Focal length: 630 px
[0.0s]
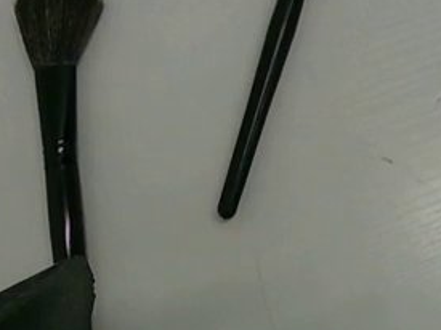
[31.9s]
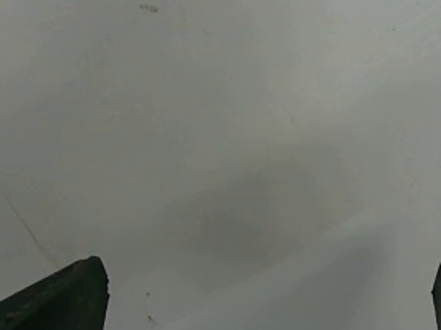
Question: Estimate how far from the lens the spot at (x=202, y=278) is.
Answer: 18.9 centimetres

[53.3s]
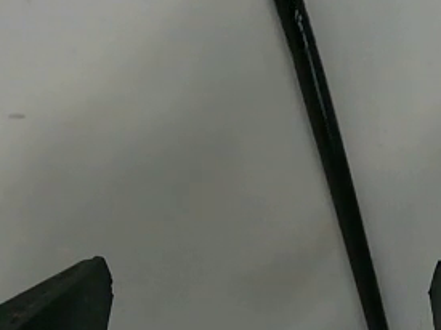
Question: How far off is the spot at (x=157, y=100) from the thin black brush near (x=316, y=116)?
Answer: 4.5 centimetres

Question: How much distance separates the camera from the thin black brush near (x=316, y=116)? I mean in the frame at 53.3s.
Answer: 17.1 centimetres

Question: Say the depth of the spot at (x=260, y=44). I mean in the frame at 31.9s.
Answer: 16.2 centimetres

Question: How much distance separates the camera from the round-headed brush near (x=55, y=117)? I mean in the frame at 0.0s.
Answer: 28.0 centimetres

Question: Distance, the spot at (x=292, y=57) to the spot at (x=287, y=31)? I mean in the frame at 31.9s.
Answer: 0.7 centimetres

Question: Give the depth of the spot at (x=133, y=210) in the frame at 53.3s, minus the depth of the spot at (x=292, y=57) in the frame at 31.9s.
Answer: 3.2 centimetres

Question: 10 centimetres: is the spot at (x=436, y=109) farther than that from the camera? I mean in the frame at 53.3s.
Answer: yes

